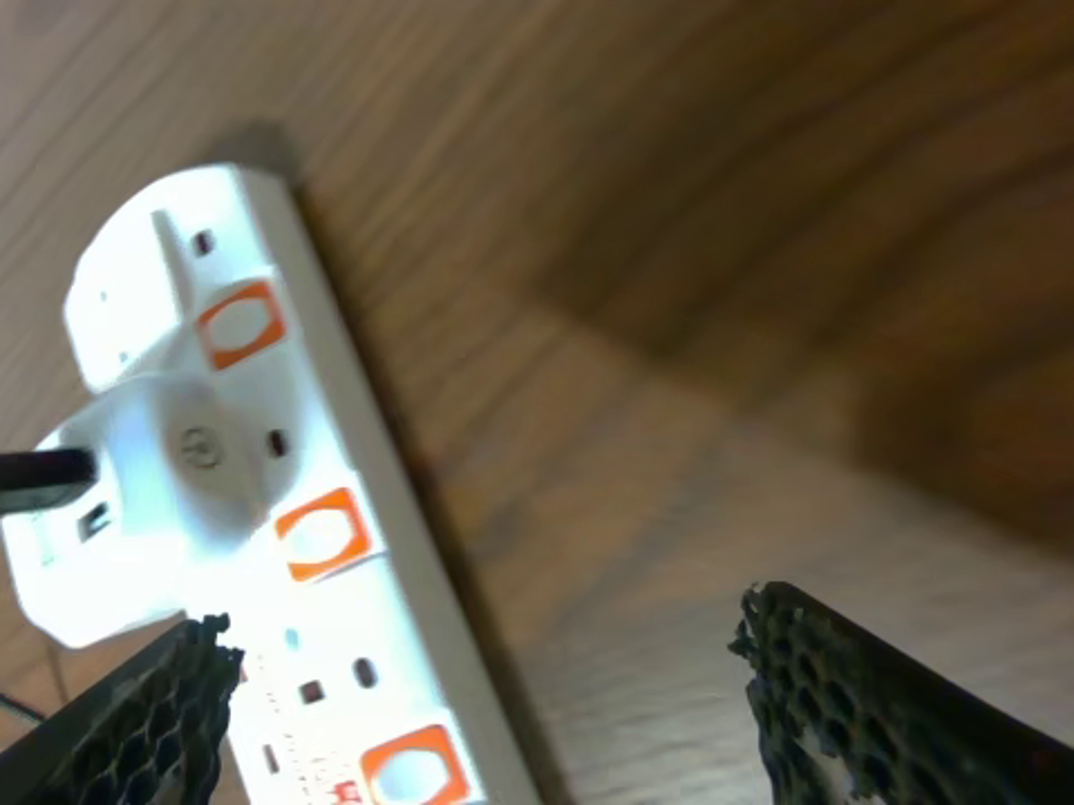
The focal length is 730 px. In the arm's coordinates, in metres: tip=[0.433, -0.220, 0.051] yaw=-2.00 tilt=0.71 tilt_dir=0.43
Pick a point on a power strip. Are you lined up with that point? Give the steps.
Power strip: at (249, 517)
Where the gripper would land if lowered vertically: (622, 575)
Error right in the image ≈ -0.067 m
Error up in the image ≈ 0.010 m
Image right, in the arm's axes = (cos(yaw), sin(yaw)) = (cos(-2.00), sin(-2.00)) = (-0.416, -0.909)
Image up, in the arm's axes = (-sin(yaw), cos(yaw)) = (0.909, -0.416)
Move = error right × image right + error up × image up = -0.067 × (-0.416, -0.909) + 0.010 × (0.909, -0.416) = (0.037, 0.057) m
New position = tip + move = (0.433, -0.220) + (0.037, 0.057) = (0.470, -0.163) m
Length of the move = √(0.037² + 0.057²) = 0.068 m
Lined up (within 0.02 m)? 0.068 ≥ 0.02, so no
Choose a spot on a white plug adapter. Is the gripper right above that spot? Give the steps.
White plug adapter: at (104, 551)
Where the gripper would land if lowered vertically: (622, 575)
Error right in the image ≈ -0.088 m
Error up in the image ≈ 0.004 m
Image right, in the arm's axes = (cos(yaw), sin(yaw)) = (cos(-2.00), sin(-2.00)) = (-0.416, -0.909)
Image up, in the arm's axes = (-sin(yaw), cos(yaw)) = (0.909, -0.416)
Move = error right × image right + error up × image up = -0.088 × (-0.416, -0.909) + 0.004 × (0.909, -0.416) = (0.040, 0.078) m
New position = tip + move = (0.433, -0.220) + (0.040, 0.078) = (0.473, -0.142) m
Length of the move = √(0.040² + 0.078²) = 0.088 m
Lined up (within 0.02 m)? 0.088 ≥ 0.02, so no
